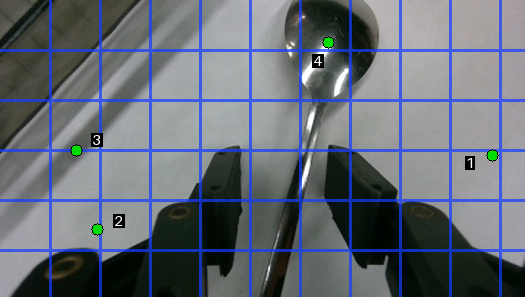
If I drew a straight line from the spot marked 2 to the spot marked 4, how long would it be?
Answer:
4.6 inches
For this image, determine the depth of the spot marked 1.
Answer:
4.4 inches
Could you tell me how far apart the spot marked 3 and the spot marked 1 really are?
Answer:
6.8 inches
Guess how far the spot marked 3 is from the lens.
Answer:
4.3 inches
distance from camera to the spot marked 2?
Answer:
4.3 inches
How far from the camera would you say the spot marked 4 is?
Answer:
3.9 inches
